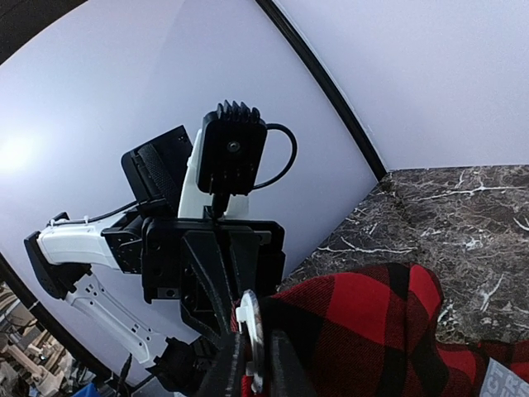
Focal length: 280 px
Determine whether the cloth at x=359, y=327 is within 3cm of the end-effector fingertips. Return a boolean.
False

